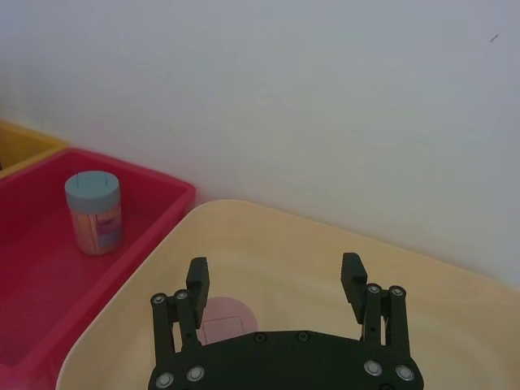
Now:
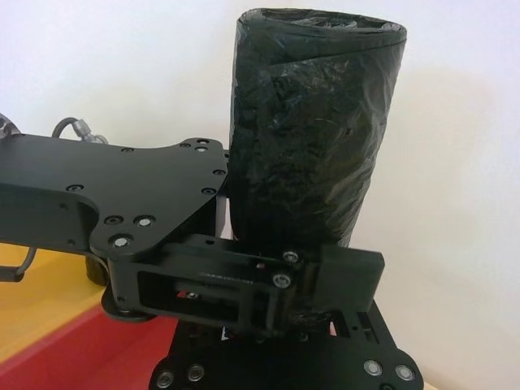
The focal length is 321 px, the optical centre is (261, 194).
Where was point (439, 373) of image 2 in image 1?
[274, 199]
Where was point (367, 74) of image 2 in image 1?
out of view
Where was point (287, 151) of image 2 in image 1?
out of view
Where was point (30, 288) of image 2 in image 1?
out of view
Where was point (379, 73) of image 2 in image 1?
out of view
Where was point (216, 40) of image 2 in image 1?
out of view
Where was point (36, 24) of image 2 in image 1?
out of view
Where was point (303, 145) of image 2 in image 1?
out of view
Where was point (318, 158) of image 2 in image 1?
out of view
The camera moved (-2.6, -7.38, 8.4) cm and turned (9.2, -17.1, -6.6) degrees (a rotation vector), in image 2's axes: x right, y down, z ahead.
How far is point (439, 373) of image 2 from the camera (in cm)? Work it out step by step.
Match in image 1: (274, 199)
Lens distortion: small
With the camera's turn undone = (274, 199) rotated by (-9.2, 17.1, 6.6) degrees = (371, 261)
Parallax in y = 261 − 373 = -112 px
Pixels from centre = 261 − 194 = 67 px
Depth = (focal length × move down − pixels from centre × move ahead) ÷ parallax = (321 × (-7.38) − 67 × 8.4) ÷ (-112) = (-2368.98 − 562.8) ÷ (-112) = -2931.78 ÷ (-112) = 26.2 cm
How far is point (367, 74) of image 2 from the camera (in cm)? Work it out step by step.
Match in image 1: out of view, so can't triangulate
Estimated depth ≈ 8.0 cm
